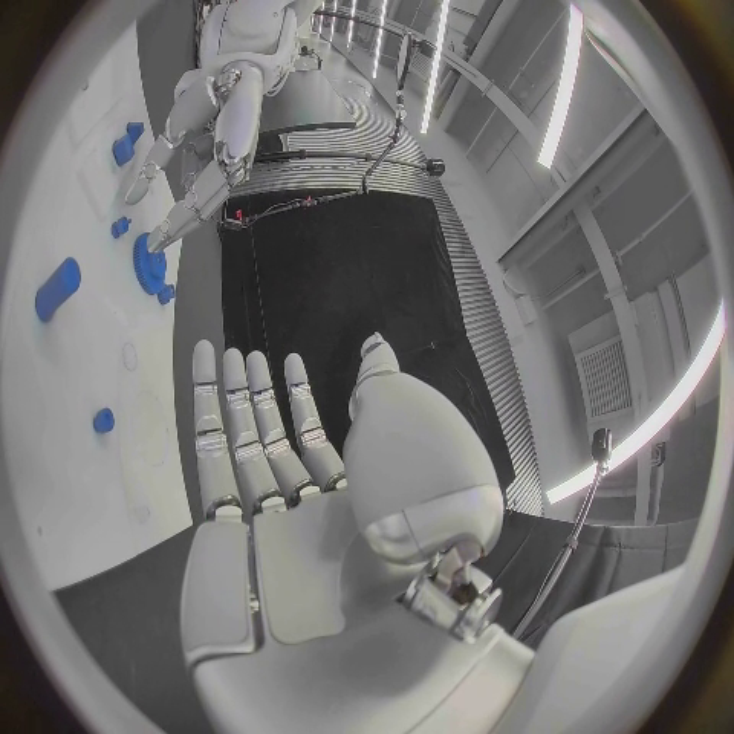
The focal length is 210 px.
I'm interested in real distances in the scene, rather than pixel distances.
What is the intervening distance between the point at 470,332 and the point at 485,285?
1.691 ft

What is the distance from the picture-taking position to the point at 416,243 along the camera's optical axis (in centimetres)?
125.3

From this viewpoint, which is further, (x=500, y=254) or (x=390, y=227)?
(x=500, y=254)

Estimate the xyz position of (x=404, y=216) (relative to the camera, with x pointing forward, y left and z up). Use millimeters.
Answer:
(1251, -300, 821)

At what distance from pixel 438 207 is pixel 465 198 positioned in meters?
0.70

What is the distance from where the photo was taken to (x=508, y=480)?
120.4 centimetres

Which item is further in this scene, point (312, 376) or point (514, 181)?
point (514, 181)

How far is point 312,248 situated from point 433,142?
7.480 ft

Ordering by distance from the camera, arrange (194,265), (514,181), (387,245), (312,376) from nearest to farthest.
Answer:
1. (194,265)
2. (312,376)
3. (387,245)
4. (514,181)

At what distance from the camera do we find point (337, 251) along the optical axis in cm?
106.4

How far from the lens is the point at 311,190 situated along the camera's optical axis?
1.00m

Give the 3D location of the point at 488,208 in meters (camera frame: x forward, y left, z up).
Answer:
(1.891, -1.512, 1.496)

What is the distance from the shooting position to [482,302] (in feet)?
4.84

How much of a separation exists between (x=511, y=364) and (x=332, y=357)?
148.1 cm

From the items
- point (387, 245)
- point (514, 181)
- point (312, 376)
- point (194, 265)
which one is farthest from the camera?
point (514, 181)

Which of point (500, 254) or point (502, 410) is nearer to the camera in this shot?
point (502, 410)

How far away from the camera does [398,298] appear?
44.94 inches

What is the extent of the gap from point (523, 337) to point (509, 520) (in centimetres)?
127.6

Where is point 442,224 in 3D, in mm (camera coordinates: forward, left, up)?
(1507, -693, 965)

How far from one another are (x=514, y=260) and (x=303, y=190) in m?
2.04

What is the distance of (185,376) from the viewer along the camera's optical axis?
260 mm

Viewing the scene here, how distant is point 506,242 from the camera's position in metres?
1.75

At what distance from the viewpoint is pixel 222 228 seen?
21.83 inches
